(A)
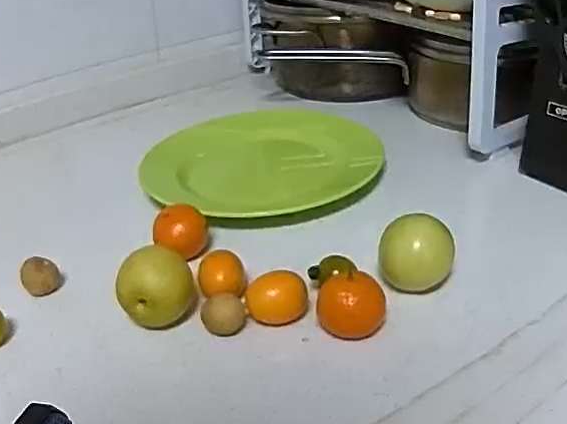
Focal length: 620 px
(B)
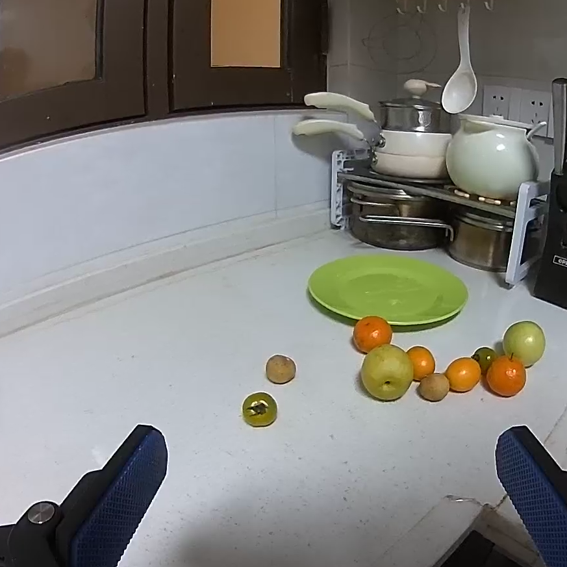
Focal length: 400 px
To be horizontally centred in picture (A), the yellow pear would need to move right.
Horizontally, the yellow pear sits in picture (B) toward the right.
